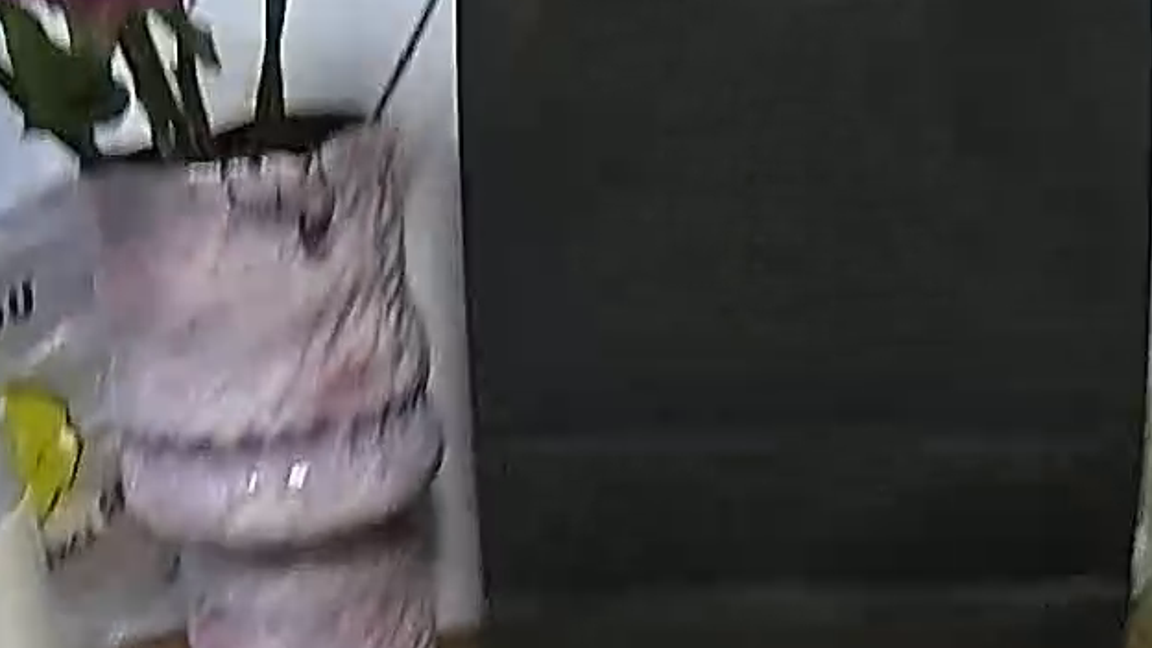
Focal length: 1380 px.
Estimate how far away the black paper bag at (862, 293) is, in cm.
49.6
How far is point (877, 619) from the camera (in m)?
0.524
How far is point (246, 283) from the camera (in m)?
0.477
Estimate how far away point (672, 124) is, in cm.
47.6
